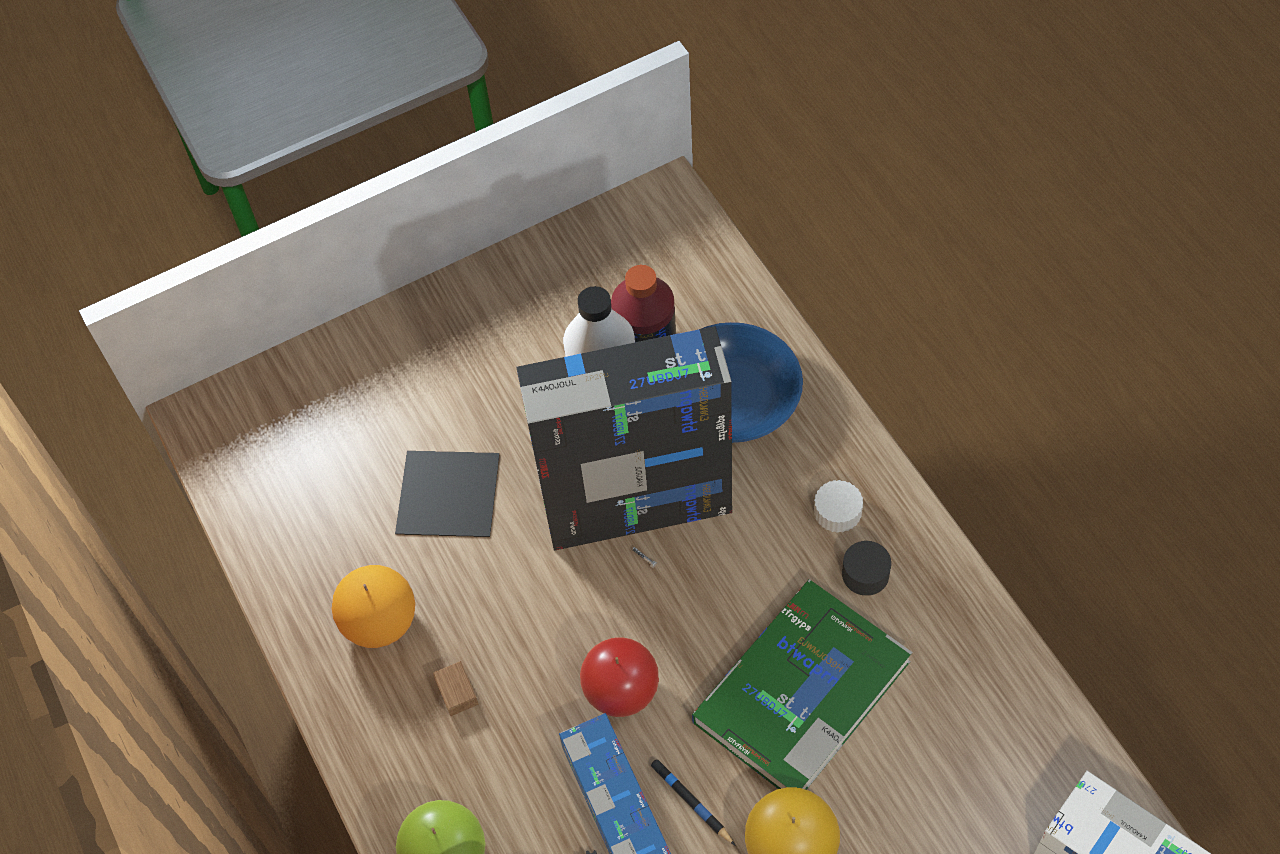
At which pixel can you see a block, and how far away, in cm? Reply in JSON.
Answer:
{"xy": [455, 688], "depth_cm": 158.1}

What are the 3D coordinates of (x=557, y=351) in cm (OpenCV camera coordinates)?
(-8.5, -7.7, 178.4)

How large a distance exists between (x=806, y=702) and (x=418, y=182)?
0.633 m

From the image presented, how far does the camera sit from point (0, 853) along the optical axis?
7.828ft

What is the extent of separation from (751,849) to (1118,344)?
149.9 centimetres

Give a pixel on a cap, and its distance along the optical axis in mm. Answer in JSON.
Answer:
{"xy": [838, 506], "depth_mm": 1654}

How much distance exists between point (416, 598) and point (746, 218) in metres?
1.387

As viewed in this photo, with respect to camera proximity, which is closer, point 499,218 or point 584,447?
point 584,447

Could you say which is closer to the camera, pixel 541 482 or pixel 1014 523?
pixel 541 482

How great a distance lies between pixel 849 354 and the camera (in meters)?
2.733

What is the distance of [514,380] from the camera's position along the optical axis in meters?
1.768

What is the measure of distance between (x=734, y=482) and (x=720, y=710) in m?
0.246

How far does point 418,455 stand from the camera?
1.726 m

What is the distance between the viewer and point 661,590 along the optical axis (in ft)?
5.382

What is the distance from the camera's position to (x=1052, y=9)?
3082 mm

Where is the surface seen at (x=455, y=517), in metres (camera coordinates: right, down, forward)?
(-0.179, 0.088, 1.688)

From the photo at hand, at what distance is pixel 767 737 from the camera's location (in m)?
1.538

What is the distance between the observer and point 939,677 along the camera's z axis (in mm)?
1582

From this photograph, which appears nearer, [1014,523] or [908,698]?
[908,698]
